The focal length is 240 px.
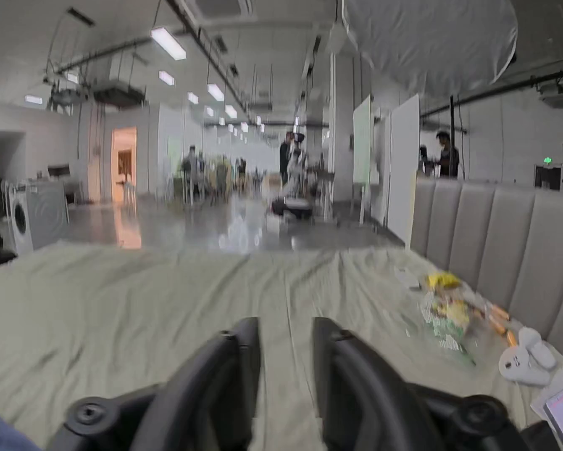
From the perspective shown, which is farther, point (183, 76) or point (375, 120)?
point (183, 76)

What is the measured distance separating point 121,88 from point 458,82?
7354 millimetres

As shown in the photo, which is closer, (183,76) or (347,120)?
(347,120)

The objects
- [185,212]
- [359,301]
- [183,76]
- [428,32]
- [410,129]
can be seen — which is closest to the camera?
[359,301]

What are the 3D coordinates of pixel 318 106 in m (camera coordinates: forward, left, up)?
(6.828, -1.139, 3.734)

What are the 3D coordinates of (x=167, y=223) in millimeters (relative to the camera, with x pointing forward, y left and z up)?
(3942, 2027, 25)

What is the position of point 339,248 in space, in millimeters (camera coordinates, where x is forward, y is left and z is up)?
(2715, -671, -268)

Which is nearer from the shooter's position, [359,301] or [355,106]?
[359,301]

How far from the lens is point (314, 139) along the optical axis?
712.7 cm

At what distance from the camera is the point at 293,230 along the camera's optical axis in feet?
11.56

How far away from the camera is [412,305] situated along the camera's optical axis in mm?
577

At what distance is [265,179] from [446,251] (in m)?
6.45

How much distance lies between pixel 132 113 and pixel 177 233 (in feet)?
17.60

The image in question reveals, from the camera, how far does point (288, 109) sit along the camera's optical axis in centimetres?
718.3

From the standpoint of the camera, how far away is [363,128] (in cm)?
384.0

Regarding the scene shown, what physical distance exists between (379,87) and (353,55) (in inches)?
44.55

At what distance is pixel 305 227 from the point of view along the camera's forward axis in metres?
3.65

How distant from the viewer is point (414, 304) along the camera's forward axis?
0.58 metres

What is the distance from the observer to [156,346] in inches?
16.45

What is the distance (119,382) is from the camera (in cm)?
30.3

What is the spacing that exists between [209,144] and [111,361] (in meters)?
7.43

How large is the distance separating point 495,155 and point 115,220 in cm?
961.3

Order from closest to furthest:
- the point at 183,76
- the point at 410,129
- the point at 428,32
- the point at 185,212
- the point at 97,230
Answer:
the point at 428,32 → the point at 410,129 → the point at 97,230 → the point at 185,212 → the point at 183,76
